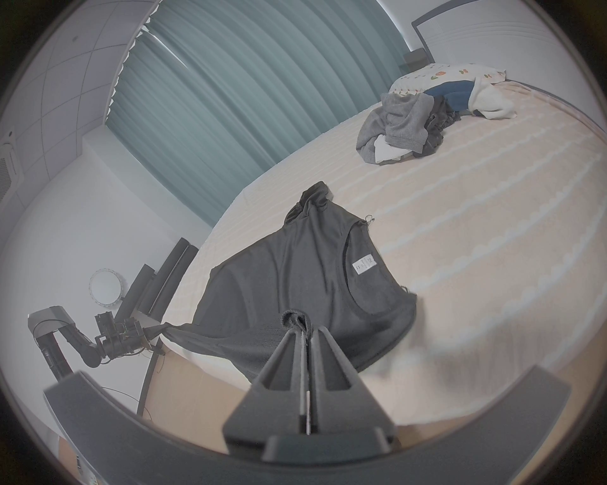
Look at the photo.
Of point (278,183) and point (167,203), the camera is farther from point (167,203).
Going straight from point (278,183) to point (360,297) covers 75.8 centimetres.
Measured point to point, point (222,203) and point (167,203) are 88.6 centimetres apart.
